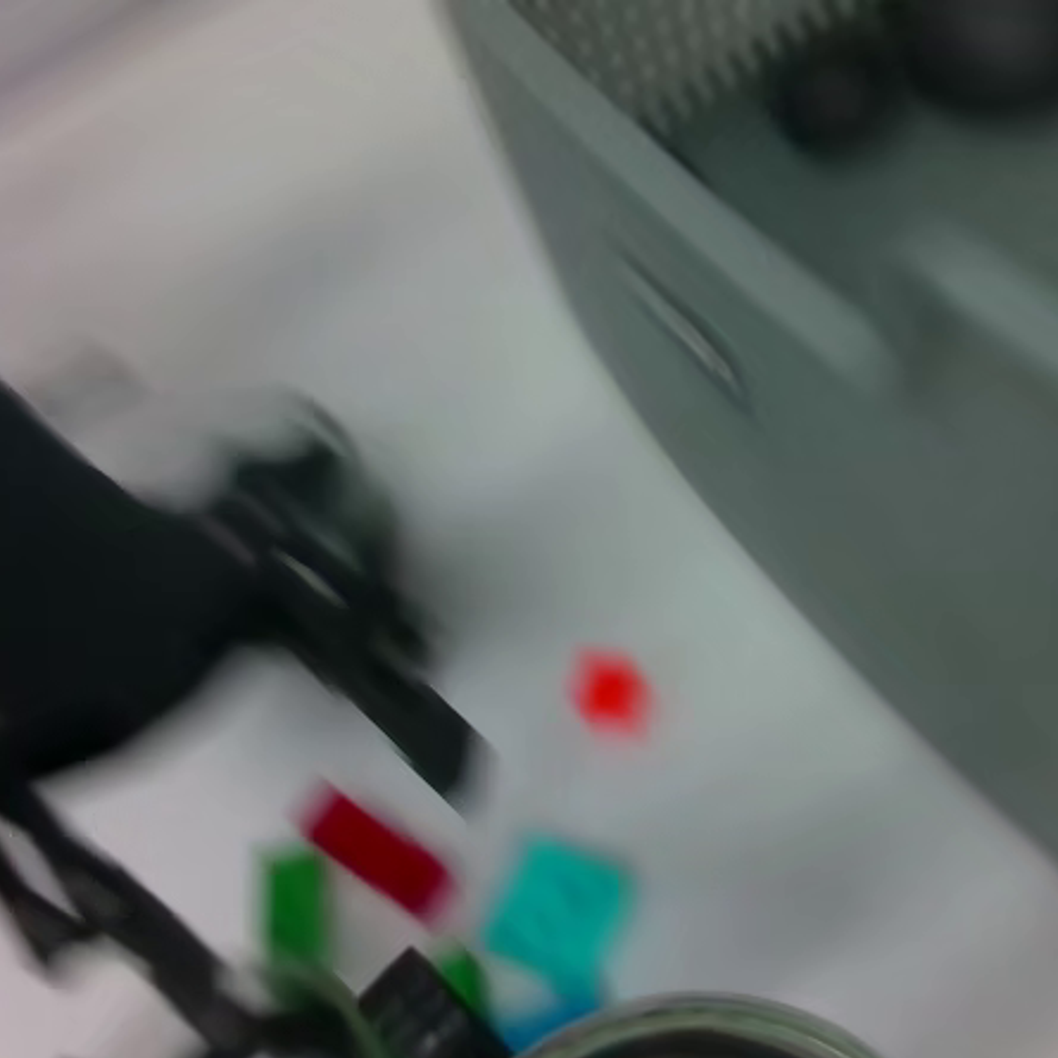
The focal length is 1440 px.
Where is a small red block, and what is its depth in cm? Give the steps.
Position in the image: (345, 833)
Edge pixels: (311, 811), (445, 898)
Apparent span = √((445 - 311)² + (898 - 811)²) = 160 px
Actual span ≈ 4.8 cm
Distance from the camera = focal length × actual span / apparent span = 1440 × 4.8 / 160 = 43.2 cm
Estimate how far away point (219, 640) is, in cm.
28.4
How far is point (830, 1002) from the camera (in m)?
0.357
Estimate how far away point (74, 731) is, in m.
0.271
